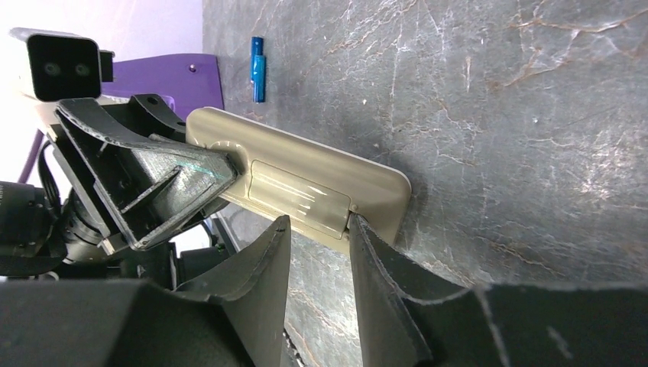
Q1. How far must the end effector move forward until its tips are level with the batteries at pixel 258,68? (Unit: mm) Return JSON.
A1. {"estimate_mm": 198}

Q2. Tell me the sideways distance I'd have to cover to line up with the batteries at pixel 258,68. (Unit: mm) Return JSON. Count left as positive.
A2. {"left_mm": 58}

